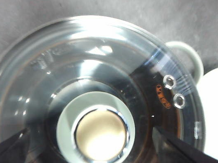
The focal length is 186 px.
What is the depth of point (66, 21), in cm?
20.4
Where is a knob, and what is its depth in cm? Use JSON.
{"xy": [96, 131], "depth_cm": 14.2}
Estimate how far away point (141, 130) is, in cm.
30.0
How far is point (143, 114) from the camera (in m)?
0.299
